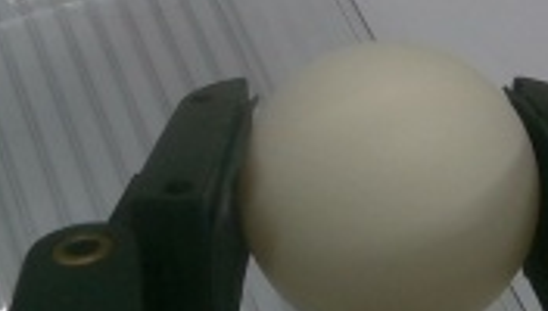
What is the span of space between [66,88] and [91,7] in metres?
0.031

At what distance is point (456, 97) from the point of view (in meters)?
0.071

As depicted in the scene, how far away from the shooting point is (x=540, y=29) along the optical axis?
25.3 cm

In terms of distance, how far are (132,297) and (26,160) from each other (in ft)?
0.520

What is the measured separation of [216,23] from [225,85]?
5.33 inches

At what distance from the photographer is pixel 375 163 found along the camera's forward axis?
6.9 centimetres

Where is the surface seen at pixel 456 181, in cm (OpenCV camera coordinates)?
(1.9, 0.3, 6.9)

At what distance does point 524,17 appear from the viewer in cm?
25.4

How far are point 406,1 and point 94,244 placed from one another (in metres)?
0.201

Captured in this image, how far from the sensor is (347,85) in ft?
0.238

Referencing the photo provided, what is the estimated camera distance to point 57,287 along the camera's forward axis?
6.6 cm

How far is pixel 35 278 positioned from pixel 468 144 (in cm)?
4.4

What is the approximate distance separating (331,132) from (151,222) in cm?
2.2

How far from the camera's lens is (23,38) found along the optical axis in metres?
0.224

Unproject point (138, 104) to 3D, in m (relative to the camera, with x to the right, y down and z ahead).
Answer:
(-0.043, -0.017, 0.222)

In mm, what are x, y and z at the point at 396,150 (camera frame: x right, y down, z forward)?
(13, -1, 68)

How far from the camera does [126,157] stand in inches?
8.48

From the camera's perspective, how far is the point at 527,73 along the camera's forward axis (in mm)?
245
